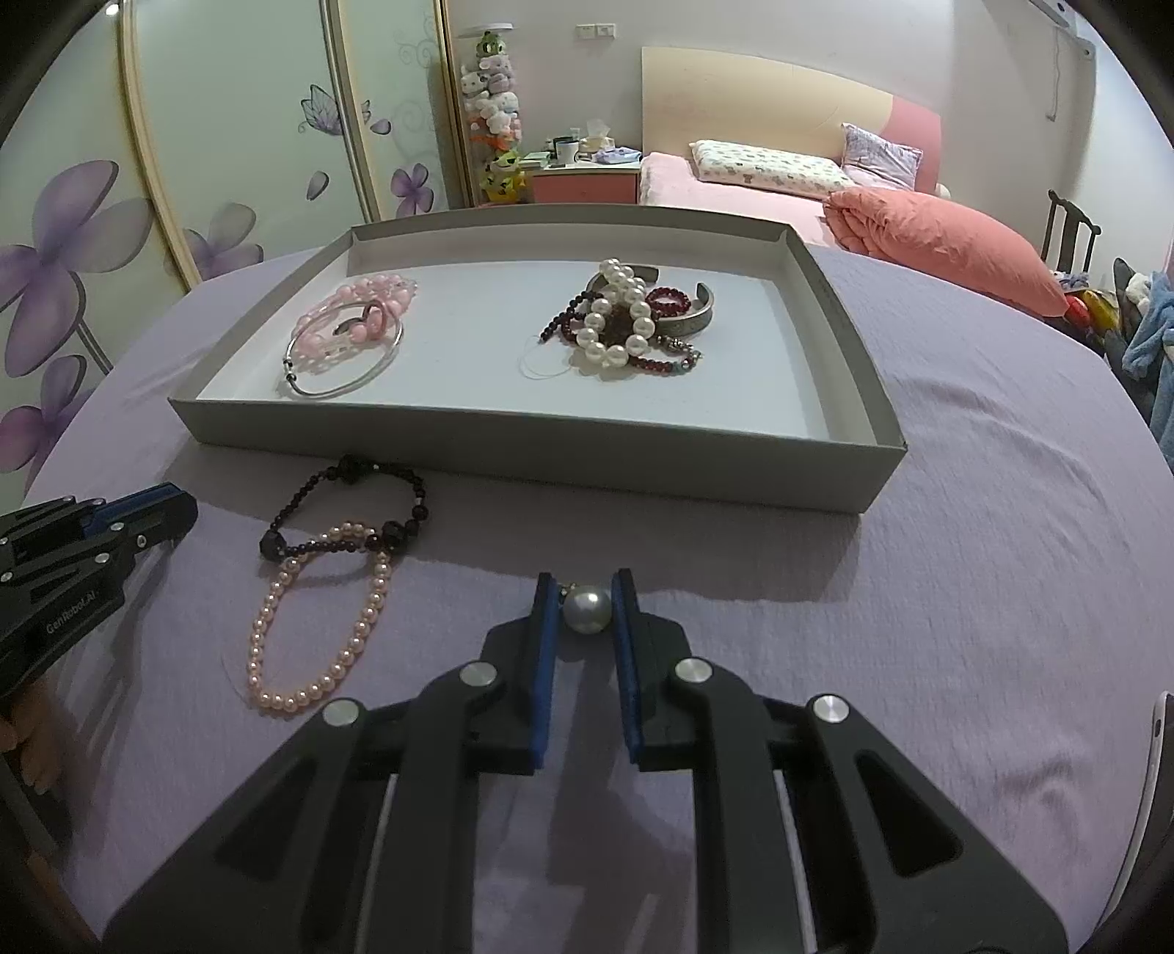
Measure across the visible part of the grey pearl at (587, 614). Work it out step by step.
Actual span: about 1.3 cm
Opposite edges: (587, 585), (587, 634)
Span in pixels = 634 - 585 = 49 px
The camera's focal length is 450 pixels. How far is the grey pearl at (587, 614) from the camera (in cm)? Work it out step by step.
Depth = focal length * actual span / span in pixels = 450 * 1.3 / 49 = 11.9 cm
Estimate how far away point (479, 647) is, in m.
0.118
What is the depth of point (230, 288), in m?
0.341
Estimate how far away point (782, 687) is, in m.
0.106
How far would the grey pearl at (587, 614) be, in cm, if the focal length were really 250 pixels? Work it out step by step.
Depth = focal length * actual span / span in pixels = 250 * 1.3 / 49 = 6.6 cm
